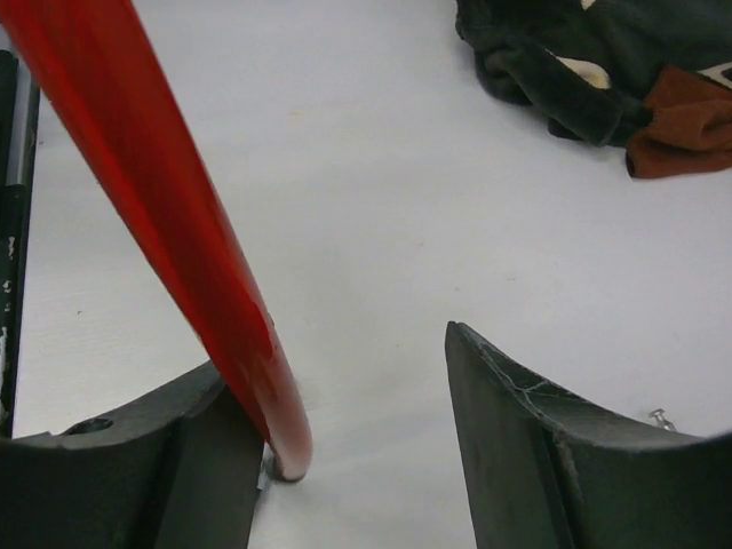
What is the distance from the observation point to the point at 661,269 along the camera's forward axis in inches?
14.98

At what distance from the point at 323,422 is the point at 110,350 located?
0.138 metres

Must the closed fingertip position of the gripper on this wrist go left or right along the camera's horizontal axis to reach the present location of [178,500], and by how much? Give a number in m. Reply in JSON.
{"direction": "left", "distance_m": 0.026}

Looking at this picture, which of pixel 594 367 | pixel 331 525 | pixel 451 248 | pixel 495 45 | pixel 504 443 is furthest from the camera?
pixel 495 45

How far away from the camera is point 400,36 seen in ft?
1.647

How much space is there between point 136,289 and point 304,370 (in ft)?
0.408

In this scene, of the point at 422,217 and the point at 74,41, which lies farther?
the point at 422,217

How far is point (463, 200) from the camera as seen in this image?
1.300 ft

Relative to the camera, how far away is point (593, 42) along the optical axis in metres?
0.425

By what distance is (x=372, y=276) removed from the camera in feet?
1.148

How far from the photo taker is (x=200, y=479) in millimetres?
83

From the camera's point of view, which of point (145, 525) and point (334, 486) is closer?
point (145, 525)

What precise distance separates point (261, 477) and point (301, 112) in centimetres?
29.7

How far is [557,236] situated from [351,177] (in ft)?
0.553

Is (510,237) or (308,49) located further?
(308,49)

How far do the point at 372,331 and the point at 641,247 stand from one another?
0.231 metres

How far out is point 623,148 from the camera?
1.471 feet

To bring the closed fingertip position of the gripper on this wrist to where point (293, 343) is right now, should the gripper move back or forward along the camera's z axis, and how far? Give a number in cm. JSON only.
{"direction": "forward", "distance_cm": 16.7}

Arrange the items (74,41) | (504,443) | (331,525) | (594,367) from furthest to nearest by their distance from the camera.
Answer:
1. (594,367)
2. (331,525)
3. (504,443)
4. (74,41)

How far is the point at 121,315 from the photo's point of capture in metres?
0.314

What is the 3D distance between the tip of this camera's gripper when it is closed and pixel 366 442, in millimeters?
162

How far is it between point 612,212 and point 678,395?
0.154m

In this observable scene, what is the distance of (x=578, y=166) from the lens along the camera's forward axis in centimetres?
43.0

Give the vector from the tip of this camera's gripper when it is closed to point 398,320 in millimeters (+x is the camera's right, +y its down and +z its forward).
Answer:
(24, 14, 184)

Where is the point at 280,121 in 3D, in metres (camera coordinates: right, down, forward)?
(-0.072, -0.130, 0.420)

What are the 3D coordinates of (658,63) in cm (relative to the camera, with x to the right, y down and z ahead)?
(26.2, -18.9, 44.0)

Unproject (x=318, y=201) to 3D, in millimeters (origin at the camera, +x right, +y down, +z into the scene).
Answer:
(-36, -55, 379)
